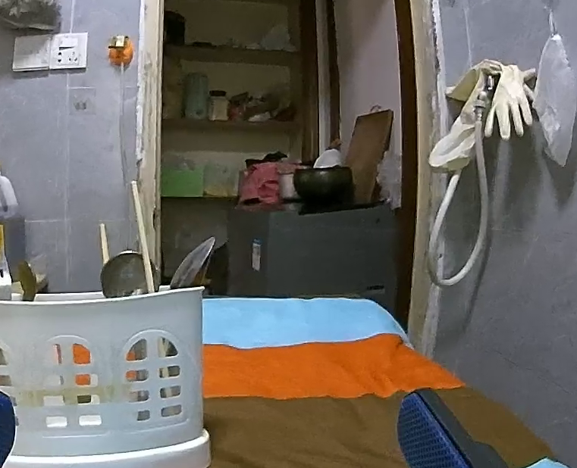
### What's the depth to the point at (294,381)?
approximately 465 mm

### Report the point-to-point distance between the point at (274,229) and the white perforated plastic utensil caddy at (77,378).
approximately 1196 mm

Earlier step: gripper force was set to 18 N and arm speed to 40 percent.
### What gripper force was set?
18 N

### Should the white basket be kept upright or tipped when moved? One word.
Upright

### How far does the point at (306,4) lie from the point of view of this shot?
approximately 2274 mm

### How much distance separates the camera from the white perforated plastic utensil caddy at (77,378)?
approximately 252 mm

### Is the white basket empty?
No, it has utensils in it.

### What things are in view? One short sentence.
A white basket of utensils, a striped cloth, shelves, a dark pot, gloves and a hose are in view.

